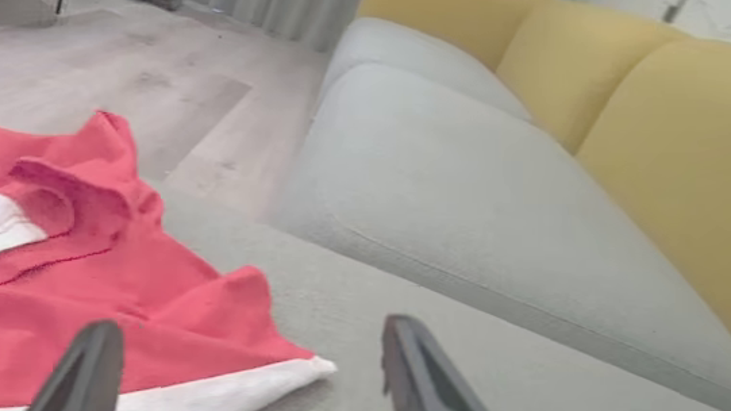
Between the surface at x=688, y=233 and the surface at x=550, y=65, the lens is nearest to the surface at x=688, y=233.
From where the picture was taken, the surface at x=510, y=269 is about 0.72 metres away.
The distance from the camera to the surface at x=369, y=237 is 0.69 metres.
Measured in 3D, the distance from the surface at x=369, y=237 to the surface at x=688, y=233 is 0.67 metres.
The photo places the surface at x=68, y=85 at a depth of 1.71 metres.
From the lens, the surface at x=372, y=11 is about 3.00 metres away.
The surface at x=439, y=19 appears at a camera distance of 2.94 metres.
